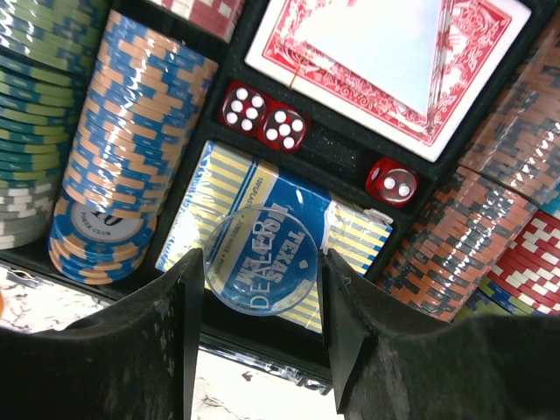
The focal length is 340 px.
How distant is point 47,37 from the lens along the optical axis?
0.361 ft

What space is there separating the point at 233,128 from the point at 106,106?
4.6 cm

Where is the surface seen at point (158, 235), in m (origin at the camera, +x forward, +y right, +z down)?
(0.153, -0.056, 0.010)

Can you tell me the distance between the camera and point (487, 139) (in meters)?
0.14

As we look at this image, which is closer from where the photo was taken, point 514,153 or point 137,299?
point 137,299

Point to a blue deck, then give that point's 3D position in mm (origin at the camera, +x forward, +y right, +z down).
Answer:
(229, 171), at (143, -22, -17)

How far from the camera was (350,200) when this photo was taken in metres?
0.16

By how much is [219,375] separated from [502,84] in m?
0.22

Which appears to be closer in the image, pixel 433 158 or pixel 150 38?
pixel 150 38

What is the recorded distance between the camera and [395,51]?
125 millimetres

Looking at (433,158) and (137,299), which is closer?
(137,299)

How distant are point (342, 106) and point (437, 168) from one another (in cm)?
5.1

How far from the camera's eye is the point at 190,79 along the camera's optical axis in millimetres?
118

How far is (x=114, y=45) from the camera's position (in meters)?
0.11

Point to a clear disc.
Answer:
[260,249]

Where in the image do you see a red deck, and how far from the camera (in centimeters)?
[385, 62], 12.6 centimeters

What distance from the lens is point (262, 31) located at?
127 millimetres

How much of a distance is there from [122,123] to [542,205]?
175mm

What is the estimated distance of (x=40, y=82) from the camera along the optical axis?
116mm

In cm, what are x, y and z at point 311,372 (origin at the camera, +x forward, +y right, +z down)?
(16.9, 1.4, 7.9)
